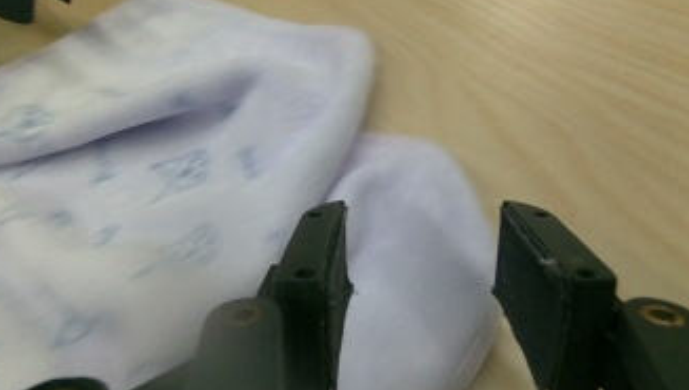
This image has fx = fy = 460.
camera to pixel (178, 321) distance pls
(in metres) About 0.12 metres.
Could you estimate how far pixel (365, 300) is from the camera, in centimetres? Around 12 centimetres.
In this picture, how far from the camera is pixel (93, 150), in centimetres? The camera is 20 centimetres from pixel (93, 150).
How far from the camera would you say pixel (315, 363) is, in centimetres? I'd say 7 centimetres.
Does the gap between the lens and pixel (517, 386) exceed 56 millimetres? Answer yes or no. yes
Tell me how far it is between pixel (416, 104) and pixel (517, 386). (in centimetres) About 11 centimetres, straight-line.
